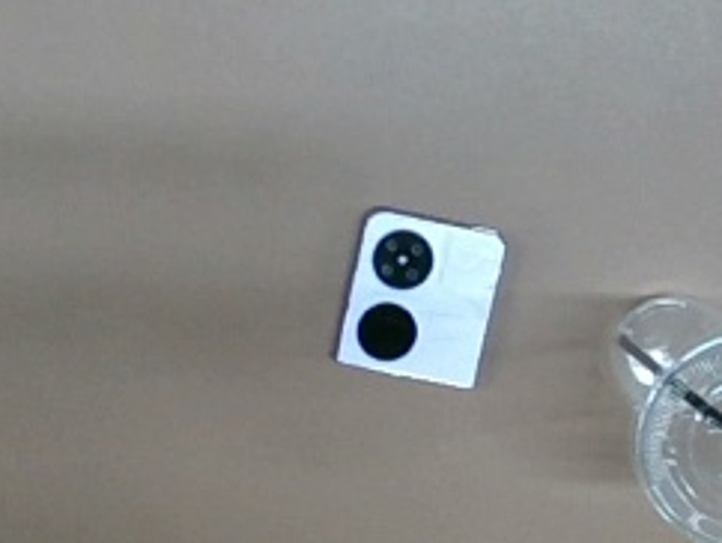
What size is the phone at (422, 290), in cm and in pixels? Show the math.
Real size: about 8.5 cm
Edge pixels: (403, 378), (437, 223)
Apparent size = sqrt((437 - 403)^2 + (378 - 223)^2) = 159 px
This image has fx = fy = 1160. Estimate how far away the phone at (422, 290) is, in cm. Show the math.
Distance from the camera = focal length * real size / apparent size = 1160 * 8.5 / 159 = 62.0 cm
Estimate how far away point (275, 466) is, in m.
0.628
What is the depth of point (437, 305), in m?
0.608
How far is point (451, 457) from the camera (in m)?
0.627
